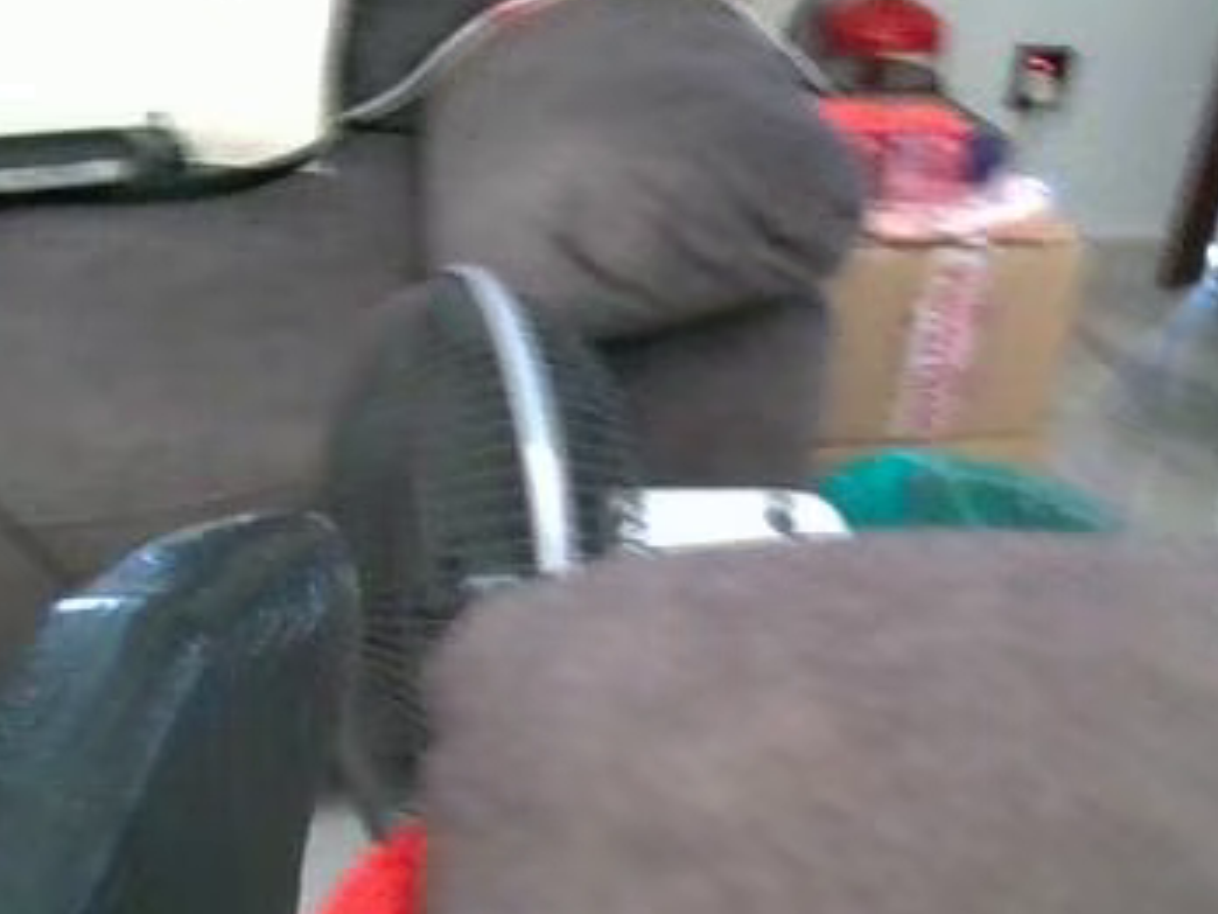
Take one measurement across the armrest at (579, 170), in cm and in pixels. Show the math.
Physical size ≈ 26.3 cm
Edge pixels: (427, 209), (814, 112)
Size in pixels = √((814 − 427)² + (209 − 112)²) = 399 px
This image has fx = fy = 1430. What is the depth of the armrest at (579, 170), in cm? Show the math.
Depth = focal length × physical size ÷ size in pixels = 1430 × 26.3 ÷ 399 = 94.3 cm
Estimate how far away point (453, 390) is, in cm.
67.0
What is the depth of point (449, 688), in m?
0.494
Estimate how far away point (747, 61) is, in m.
0.980
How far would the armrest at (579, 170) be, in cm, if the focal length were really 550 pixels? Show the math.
Depth = focal length × physical size ÷ size in pixels = 550 × 26.3 ÷ 399 = 36.3 cm
